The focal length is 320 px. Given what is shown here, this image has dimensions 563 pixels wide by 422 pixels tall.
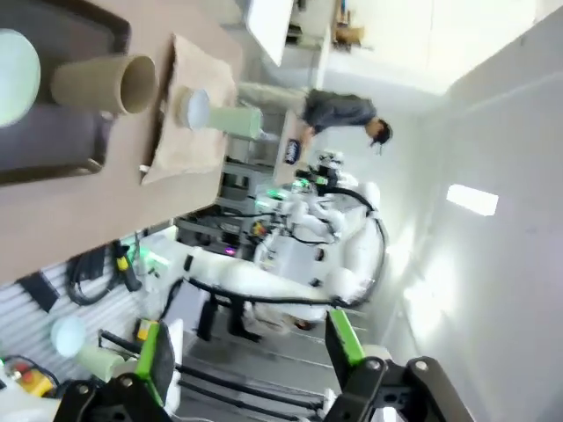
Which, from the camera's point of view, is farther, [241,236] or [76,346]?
[241,236]

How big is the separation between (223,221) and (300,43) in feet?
8.687

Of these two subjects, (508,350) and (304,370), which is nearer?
(508,350)

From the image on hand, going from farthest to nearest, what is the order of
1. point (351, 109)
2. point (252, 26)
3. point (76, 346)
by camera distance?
1. point (351, 109)
2. point (252, 26)
3. point (76, 346)

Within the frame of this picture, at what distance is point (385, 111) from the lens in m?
4.592

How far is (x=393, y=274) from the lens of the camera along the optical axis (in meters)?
4.529

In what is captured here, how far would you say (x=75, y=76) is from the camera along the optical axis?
348 millimetres

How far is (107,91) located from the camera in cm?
33.4

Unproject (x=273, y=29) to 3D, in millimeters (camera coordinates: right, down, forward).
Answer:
(-7, -886, 1331)

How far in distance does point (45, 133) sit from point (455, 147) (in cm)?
386.1

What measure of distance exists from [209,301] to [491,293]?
229.2 centimetres

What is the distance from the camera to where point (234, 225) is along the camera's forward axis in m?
2.679

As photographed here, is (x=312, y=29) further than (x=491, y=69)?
Yes

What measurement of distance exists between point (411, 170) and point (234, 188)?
3.144 meters

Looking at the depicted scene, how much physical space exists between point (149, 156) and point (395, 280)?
14.523 ft

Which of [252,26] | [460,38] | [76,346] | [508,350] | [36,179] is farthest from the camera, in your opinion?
[460,38]

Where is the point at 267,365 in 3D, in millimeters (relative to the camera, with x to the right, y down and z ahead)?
(-84, 1877, 3754)

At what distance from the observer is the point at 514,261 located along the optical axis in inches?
71.94

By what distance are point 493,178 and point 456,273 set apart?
3.234 feet

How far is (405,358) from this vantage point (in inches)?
134.38

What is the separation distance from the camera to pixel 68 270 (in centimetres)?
67.8

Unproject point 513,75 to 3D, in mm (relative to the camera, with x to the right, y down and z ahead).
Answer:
(2089, -1243, 2034)

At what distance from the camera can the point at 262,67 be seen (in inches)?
157.29
